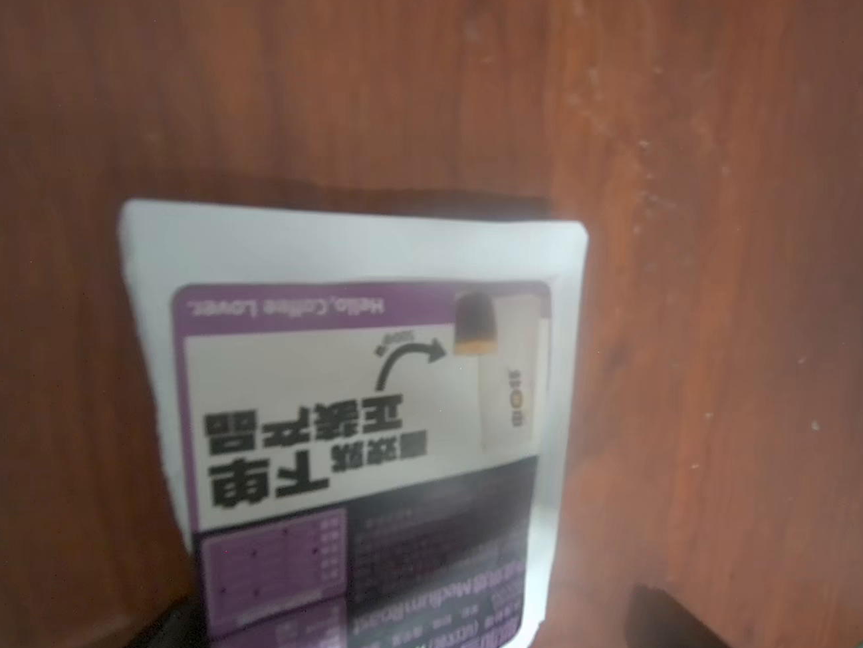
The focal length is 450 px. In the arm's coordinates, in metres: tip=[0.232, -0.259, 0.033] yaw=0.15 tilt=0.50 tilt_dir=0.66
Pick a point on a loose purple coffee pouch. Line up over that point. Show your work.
Loose purple coffee pouch: at (362, 427)
Spot straight below the gripper: (411, 583)
Gap right in the image ~ -0.011 m
Gap up in the image ~ 0.037 m
Image right, in the arm's axes = (cos(yaw), sin(yaw)) = (cos(0.15), sin(0.15)) = (0.989, 0.149)
Image up, in the arm's axes = (-sin(yaw), cos(yaw)) = (-0.149, 0.989)
Move = gap right * image right + gap up * image up = -0.011 * (0.989, 0.149) + 0.037 * (-0.149, 0.989) = (-0.016, 0.035) m
Goal = tip + move = (0.232, -0.259) + (-0.016, 0.035) = (0.216, -0.224) m
Distance to move = sqrt((-0.016)**2 + 0.035**2) = 0.038 m
Already lined up (within 0.02 m)? 0.038 >= 0.02, so no
